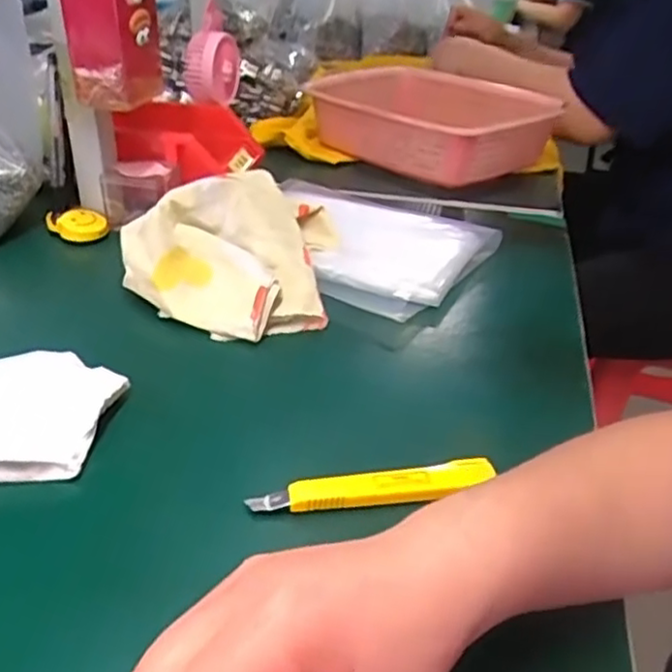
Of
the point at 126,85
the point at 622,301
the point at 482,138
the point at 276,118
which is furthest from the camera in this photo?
the point at 622,301

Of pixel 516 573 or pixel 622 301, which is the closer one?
pixel 516 573

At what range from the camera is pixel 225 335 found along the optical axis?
50.2 centimetres

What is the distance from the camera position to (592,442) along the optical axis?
13.51 inches

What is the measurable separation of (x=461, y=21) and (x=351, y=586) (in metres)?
1.10

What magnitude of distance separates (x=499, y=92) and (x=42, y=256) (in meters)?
0.58

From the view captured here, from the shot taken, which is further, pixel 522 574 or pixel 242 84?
pixel 242 84

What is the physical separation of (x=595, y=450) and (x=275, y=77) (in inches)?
29.91

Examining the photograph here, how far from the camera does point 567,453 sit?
1.099 feet

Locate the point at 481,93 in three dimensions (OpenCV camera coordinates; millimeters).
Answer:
(189, -314, 891)

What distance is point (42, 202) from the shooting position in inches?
27.59

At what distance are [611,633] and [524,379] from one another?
0.21m

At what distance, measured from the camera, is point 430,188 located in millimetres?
735

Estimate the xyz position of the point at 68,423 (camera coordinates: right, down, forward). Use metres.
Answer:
(-0.154, 0.050, 0.395)

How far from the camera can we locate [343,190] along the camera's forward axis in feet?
2.43

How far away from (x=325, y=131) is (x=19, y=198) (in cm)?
39.5

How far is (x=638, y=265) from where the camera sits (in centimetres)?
102.7

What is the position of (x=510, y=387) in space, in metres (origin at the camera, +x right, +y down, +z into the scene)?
(0.124, 0.037, 0.486)

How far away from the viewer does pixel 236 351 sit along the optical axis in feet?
1.67

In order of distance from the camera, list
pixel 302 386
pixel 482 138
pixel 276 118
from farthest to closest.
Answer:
1. pixel 276 118
2. pixel 482 138
3. pixel 302 386

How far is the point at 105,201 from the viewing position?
65.1 centimetres

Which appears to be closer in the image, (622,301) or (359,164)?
(359,164)

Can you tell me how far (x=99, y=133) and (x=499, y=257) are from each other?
0.38m
